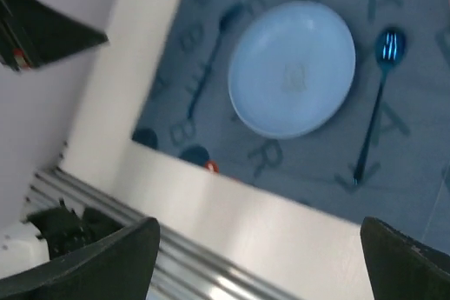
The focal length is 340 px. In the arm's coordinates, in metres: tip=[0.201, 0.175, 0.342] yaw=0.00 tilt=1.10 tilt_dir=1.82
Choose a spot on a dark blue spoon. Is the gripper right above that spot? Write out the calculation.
Dark blue spoon: at (390, 47)
Spot straight below the gripper: (370, 231)
Gap right in the picture ≈ 0.041 m
Gap up in the picture ≈ 0.236 m
Picture right, in the arm's axes = (cos(yaw), sin(yaw)) = (cos(0.00), sin(0.00)) = (1.000, 0.000)
Picture up, in the arm's axes = (-sin(yaw), cos(yaw)) = (0.000, 1.000)
Move = gap right × picture right + gap up × picture up = 0.041 × (1.000, 0.000) + 0.236 × (0.000, 1.000) = (0.041, 0.236) m
Goal = tip + move = (0.201, 0.175) + (0.041, 0.236) = (0.242, 0.411) m
Length of the move = √(0.041² + 0.236²) = 0.240 m
Lined up (within 0.02 m)? 0.240 ≥ 0.02, so no
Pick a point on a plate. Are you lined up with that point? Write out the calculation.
Plate: at (294, 60)
Spot straight below the gripper: (370, 231)
Gap right in the picture ≈ -0.098 m
Gap up in the picture ≈ 0.257 m
Picture right, in the arm's axes = (cos(yaw), sin(yaw)) = (cos(0.00), sin(0.00)) = (1.000, 0.000)
Picture up, in the arm's axes = (-sin(yaw), cos(yaw)) = (0.000, 1.000)
Move = gap right × picture right + gap up × picture up = -0.098 × (1.000, 0.000) + 0.257 × (0.000, 1.000) = (-0.098, 0.257) m
Goal = tip + move = (0.201, 0.175) + (-0.098, 0.257) = (0.103, 0.432) m
Length of the move = √((-0.098)² + 0.257²) = 0.275 m
Lined up (within 0.02 m)? 0.275 ≥ 0.02, so no
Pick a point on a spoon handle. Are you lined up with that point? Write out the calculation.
Spoon handle: at (360, 164)
Spot straight below the gripper: (370, 231)
Gap right in the picture ≈ -0.008 m
Gap up in the picture ≈ 0.089 m
Picture right, in the arm's axes = (cos(yaw), sin(yaw)) = (cos(0.00), sin(0.00)) = (1.000, 0.000)
Picture up, in the arm's axes = (-sin(yaw), cos(yaw)) = (0.000, 1.000)
Move = gap right × picture right + gap up × picture up = -0.008 × (1.000, 0.000) + 0.089 × (0.000, 1.000) = (-0.008, 0.089) m
Goal = tip + move = (0.201, 0.175) + (-0.008, 0.089) = (0.193, 0.264) m
Length of the move = √((-0.008)² + 0.089²) = 0.089 m
Lined up (within 0.02 m)? 0.089 ≥ 0.02, so no
